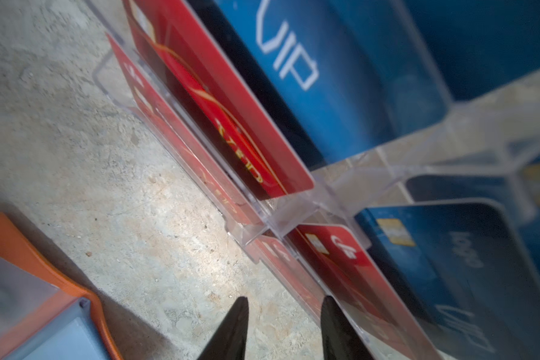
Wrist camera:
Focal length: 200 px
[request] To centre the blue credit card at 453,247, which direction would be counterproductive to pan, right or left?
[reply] left
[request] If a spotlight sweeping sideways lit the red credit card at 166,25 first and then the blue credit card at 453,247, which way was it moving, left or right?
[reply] right
